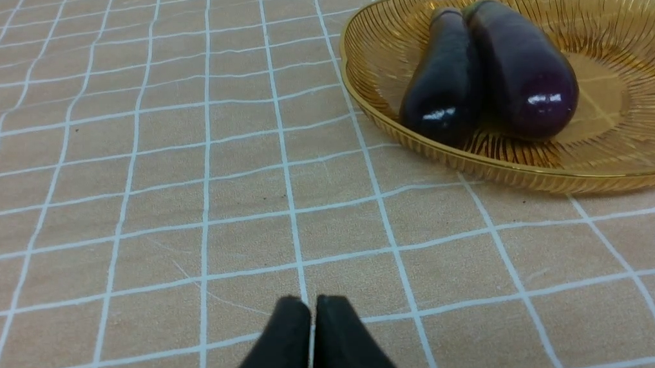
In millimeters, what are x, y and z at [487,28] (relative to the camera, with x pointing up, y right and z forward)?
(93, 96, 358)

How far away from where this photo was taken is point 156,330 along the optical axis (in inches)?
10.16

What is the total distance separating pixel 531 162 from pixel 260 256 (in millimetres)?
152

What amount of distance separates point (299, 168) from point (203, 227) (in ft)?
0.219

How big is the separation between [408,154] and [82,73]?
264mm

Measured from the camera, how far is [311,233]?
296 mm

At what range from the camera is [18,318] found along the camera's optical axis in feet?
0.884

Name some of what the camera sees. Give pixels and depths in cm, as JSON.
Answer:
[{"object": "eggplants", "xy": [491, 73], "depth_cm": 33.2}, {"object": "amber plate", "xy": [624, 26], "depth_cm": 39.7}]

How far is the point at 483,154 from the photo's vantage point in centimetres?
32.3

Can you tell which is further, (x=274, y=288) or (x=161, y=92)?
(x=161, y=92)

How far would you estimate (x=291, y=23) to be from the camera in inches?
18.78

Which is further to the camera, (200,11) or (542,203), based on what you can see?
(200,11)

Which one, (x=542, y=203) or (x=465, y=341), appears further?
(x=542, y=203)

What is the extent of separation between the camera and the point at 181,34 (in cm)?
47.6

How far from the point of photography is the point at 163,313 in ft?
0.868

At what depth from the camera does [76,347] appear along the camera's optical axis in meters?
0.254

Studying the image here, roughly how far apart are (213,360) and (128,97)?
23.4cm

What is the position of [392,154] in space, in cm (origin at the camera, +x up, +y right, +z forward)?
(1.7, 3.7, 33.7)
